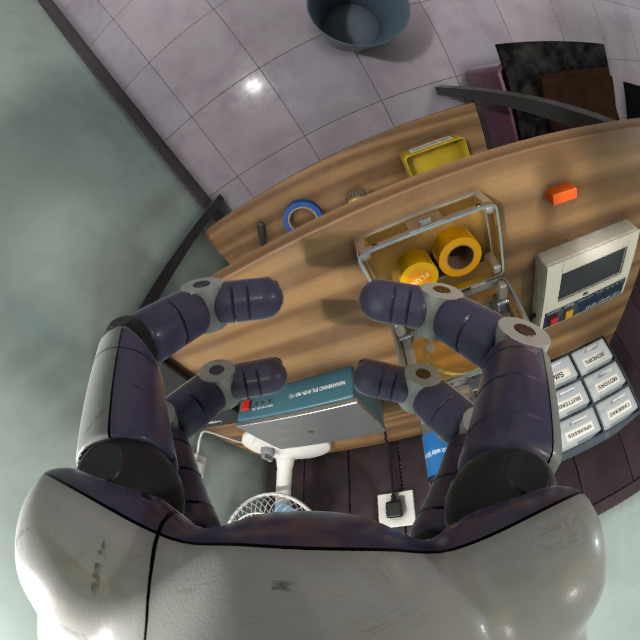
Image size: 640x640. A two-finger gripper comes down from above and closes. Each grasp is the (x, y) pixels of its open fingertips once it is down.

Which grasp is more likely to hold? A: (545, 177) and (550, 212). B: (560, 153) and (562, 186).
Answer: A

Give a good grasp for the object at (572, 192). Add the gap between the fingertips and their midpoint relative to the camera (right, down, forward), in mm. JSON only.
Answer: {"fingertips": [[557, 175], [558, 206]], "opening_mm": 35, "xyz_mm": [225, -121, 175]}

